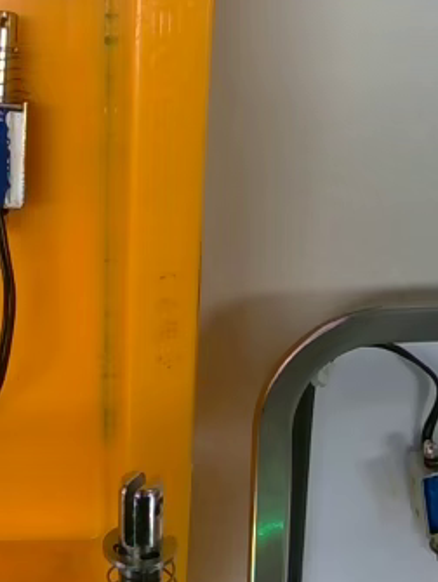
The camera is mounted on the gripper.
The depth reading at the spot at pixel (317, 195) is 221 millimeters.
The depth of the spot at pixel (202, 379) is 234 millimeters.
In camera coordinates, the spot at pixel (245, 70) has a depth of 206 millimeters.
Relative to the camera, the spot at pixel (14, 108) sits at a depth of 183 millimeters.
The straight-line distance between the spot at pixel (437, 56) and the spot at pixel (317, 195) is 53 millimeters.
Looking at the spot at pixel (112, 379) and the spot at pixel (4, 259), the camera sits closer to the spot at pixel (4, 259).
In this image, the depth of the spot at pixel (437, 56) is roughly 214 millimeters.
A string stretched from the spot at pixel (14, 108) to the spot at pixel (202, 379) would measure 107 millimeters.
